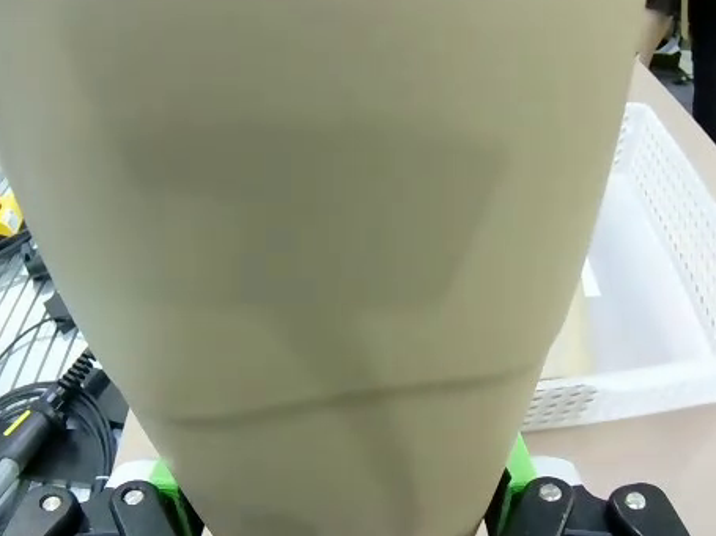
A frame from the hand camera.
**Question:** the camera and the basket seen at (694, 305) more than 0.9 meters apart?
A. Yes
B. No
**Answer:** B.

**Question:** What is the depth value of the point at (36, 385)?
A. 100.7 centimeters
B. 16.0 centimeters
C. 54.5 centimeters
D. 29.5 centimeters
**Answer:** C.

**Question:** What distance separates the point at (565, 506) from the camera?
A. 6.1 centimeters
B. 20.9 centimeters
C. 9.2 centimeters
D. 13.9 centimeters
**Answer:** C.

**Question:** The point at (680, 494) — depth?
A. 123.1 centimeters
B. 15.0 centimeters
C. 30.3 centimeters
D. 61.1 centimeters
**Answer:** C.

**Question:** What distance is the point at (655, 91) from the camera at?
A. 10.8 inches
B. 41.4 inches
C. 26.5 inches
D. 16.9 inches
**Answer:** C.

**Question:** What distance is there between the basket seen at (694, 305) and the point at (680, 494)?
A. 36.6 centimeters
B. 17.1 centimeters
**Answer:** B.

